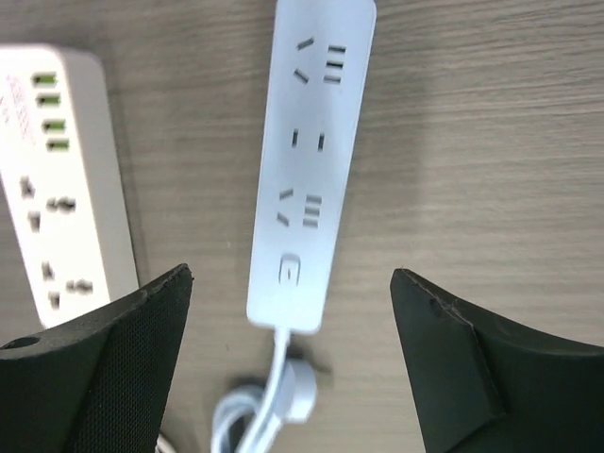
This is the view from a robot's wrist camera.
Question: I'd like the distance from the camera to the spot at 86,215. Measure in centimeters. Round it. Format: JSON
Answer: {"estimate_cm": 20}

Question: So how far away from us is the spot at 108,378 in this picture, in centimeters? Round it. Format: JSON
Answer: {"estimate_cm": 8}

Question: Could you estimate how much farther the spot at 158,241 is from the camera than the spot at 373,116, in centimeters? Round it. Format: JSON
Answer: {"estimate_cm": 4}

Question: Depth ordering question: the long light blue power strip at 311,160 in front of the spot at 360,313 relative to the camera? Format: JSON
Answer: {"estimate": true}

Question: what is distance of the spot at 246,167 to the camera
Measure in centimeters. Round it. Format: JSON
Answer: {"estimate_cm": 22}

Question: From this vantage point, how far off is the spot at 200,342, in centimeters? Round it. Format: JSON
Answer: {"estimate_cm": 26}

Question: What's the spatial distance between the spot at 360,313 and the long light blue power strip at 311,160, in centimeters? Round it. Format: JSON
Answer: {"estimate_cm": 11}

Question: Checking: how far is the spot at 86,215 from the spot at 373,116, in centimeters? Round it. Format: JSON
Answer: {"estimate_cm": 17}

